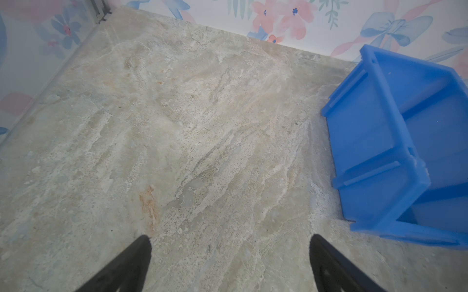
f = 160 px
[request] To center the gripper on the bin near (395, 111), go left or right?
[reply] right
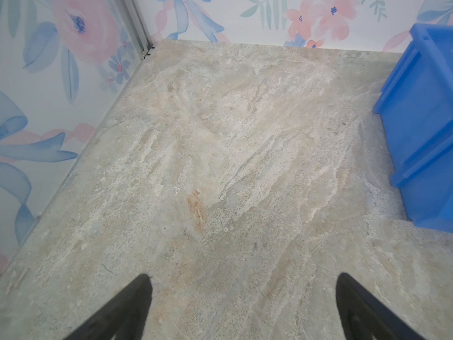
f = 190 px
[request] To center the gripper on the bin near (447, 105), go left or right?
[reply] right
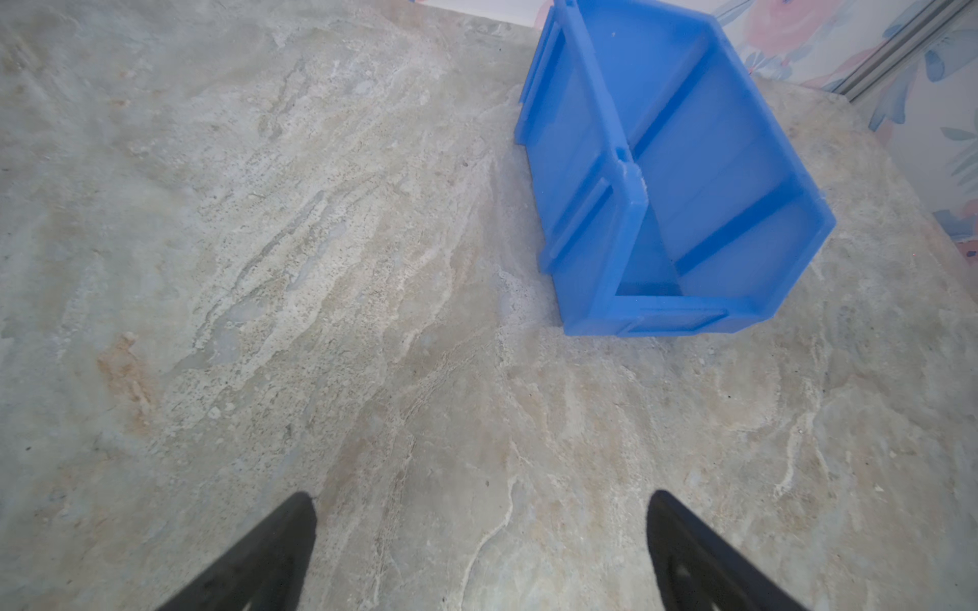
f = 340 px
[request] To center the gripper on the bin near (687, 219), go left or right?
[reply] right
